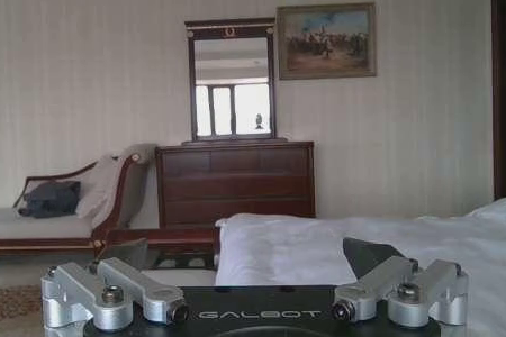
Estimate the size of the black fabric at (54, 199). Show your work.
Actual size ≈ 38.0 cm
Edges: (25, 199), (78, 199)
Size in pixels = 78 − 25 = 53 px
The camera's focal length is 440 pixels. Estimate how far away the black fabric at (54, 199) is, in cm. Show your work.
Depth = focal length × actual size / size in pixels = 440 × 38.0 / 53 = 315.5 cm
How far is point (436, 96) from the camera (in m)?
3.64
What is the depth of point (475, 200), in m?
3.65
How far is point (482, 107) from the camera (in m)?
3.63
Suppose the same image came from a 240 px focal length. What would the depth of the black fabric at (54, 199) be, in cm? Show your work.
Depth = focal length × actual size / size in pixels = 240 × 38.0 / 53 = 172.1 cm
